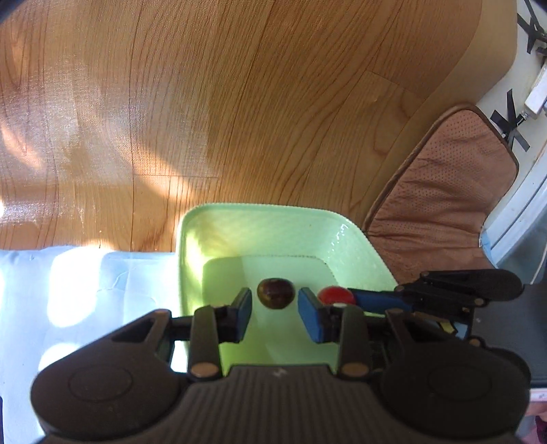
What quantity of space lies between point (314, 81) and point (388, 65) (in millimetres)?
70

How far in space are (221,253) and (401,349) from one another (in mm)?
195

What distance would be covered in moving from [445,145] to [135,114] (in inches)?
12.92

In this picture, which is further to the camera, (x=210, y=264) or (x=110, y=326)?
(x=210, y=264)

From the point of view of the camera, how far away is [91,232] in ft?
0.67

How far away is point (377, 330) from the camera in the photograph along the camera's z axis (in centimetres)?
9.3

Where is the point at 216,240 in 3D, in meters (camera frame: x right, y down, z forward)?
(-0.058, 0.005, 0.230)

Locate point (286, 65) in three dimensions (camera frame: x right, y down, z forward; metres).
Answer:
(0.005, -0.128, 0.163)

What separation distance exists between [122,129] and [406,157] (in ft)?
0.98

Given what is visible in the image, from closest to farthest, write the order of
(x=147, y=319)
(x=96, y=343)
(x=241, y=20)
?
(x=96, y=343), (x=147, y=319), (x=241, y=20)

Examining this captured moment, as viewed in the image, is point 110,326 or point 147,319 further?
point 110,326

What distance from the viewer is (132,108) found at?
160mm

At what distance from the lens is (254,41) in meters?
0.14

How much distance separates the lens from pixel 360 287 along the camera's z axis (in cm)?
23.4

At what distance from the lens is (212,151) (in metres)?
0.22

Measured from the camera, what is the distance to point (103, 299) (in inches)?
6.44

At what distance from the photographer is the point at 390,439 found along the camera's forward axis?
1.35 inches

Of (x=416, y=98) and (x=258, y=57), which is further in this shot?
(x=416, y=98)

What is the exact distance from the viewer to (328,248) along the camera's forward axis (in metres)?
0.27

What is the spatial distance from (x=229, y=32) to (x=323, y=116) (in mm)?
115

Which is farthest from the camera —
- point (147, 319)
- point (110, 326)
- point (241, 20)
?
point (110, 326)

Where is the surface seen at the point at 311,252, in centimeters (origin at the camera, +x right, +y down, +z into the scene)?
(3.4, 1.9, 27.1)

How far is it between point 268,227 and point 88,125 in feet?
0.64
